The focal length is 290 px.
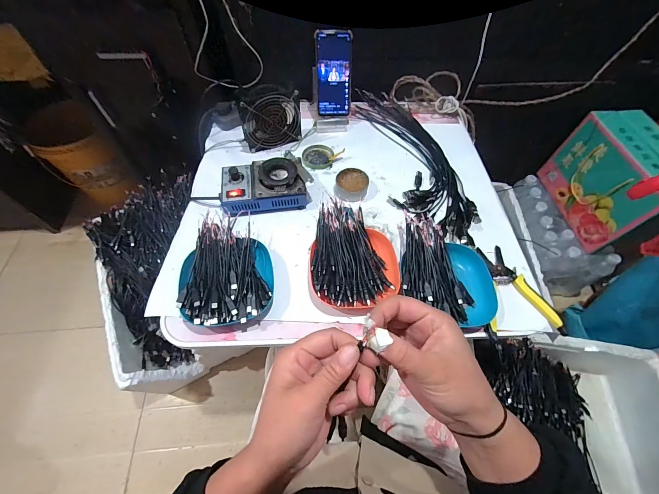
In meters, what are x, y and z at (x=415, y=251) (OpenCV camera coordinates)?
(0.138, 0.008, 0.464)

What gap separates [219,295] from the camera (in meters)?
0.414

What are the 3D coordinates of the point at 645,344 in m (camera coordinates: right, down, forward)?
(0.703, 0.218, 0.648)

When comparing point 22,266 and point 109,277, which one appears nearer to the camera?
point 109,277

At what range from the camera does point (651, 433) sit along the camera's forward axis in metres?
0.612

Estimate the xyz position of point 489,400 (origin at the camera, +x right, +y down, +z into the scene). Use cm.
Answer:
(12.9, 12.4, 23.5)

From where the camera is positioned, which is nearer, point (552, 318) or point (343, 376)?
point (343, 376)

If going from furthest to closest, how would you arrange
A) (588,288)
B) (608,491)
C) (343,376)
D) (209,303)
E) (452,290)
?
1. (588,288)
2. (608,491)
3. (452,290)
4. (209,303)
5. (343,376)

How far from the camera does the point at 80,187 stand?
3.515ft

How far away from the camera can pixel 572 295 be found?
1009mm

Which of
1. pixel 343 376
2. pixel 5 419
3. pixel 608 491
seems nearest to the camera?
pixel 343 376

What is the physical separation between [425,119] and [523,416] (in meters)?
0.666

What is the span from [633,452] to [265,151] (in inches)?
40.96

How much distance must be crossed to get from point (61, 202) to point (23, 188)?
0.381 feet

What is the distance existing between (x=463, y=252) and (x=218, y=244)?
1.294 feet

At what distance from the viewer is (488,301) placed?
43.8cm

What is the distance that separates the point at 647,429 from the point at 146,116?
1330mm

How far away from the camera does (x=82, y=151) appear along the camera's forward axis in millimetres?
991

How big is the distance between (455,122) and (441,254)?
0.402m

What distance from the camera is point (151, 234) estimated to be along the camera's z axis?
77.8 centimetres

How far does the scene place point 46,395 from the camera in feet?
2.756

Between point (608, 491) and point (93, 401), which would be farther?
point (93, 401)

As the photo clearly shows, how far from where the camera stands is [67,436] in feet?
2.604
